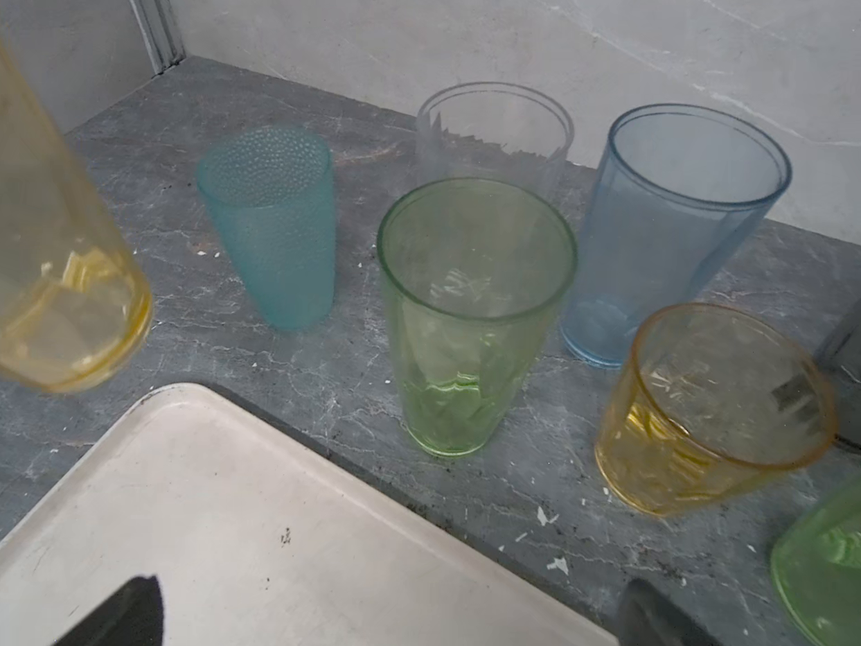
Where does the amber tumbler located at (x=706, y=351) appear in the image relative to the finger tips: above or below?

Above

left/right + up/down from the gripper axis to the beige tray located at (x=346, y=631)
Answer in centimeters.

2.5 centimeters left, then 14.0 centimeters down

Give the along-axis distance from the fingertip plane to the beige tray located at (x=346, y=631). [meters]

0.083 meters

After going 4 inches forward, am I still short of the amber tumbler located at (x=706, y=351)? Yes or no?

Yes

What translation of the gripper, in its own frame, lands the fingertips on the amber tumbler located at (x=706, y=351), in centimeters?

16.5 centimeters right, then 3.0 centimeters down, then 15.6 centimeters forward

